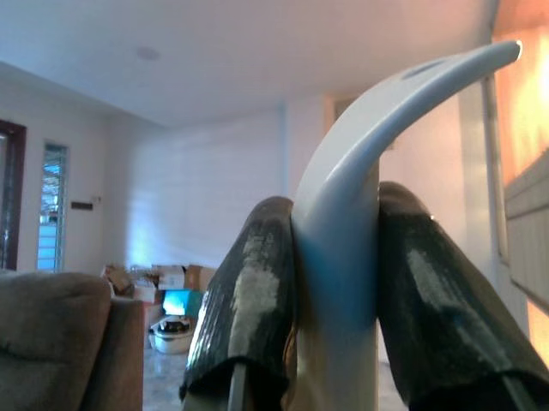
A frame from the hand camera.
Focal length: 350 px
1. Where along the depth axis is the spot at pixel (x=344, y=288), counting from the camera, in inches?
3.0 in
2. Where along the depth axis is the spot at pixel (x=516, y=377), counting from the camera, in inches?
2.6 in
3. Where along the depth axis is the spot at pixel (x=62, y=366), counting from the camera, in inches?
33.4 in
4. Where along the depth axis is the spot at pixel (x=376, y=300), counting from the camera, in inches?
3.1 in
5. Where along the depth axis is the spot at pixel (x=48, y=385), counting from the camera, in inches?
32.7 in
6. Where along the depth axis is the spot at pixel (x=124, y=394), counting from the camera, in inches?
36.7 in
